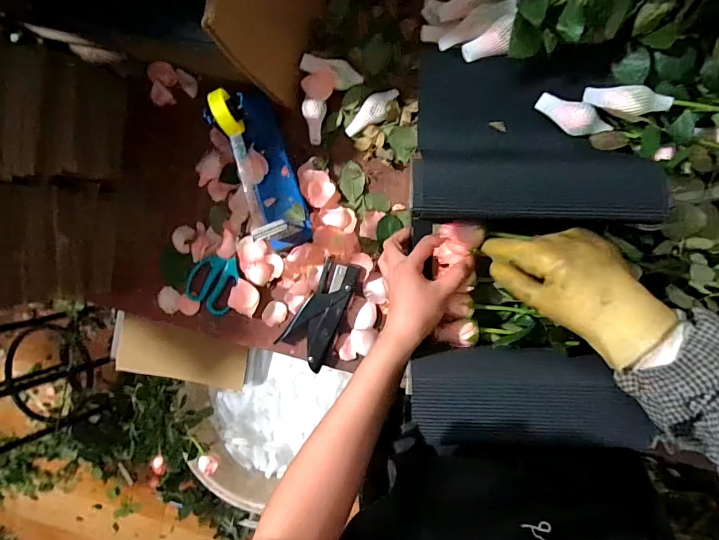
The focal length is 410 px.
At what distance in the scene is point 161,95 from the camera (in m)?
0.595

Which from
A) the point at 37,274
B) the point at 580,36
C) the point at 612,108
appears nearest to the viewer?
the point at 580,36

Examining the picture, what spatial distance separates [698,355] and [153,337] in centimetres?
69.3

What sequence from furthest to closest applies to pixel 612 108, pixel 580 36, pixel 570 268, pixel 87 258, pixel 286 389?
pixel 286 389
pixel 87 258
pixel 612 108
pixel 580 36
pixel 570 268

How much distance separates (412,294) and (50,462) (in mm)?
1807

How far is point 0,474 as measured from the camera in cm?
155.0

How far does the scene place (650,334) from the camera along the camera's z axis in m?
0.324

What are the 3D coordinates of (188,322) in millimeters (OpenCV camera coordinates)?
(-257, 79, 616)

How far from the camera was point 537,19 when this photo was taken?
0.394 metres

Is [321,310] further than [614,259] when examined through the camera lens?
Yes

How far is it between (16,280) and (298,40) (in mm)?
454

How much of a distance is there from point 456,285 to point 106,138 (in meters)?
0.506

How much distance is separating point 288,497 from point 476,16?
51.9 centimetres

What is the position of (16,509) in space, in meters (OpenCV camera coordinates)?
(-1.305, 0.911, 1.568)

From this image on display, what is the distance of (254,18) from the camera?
508mm

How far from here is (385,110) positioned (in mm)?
527

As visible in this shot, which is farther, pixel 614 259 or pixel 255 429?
pixel 255 429

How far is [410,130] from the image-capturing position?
53.6cm

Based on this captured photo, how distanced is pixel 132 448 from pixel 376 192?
147.5 centimetres

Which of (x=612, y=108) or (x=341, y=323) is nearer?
(x=612, y=108)

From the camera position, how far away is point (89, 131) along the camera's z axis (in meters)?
0.544

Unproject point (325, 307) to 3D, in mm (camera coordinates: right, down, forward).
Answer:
(-45, 51, 555)

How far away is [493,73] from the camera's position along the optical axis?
0.477 m
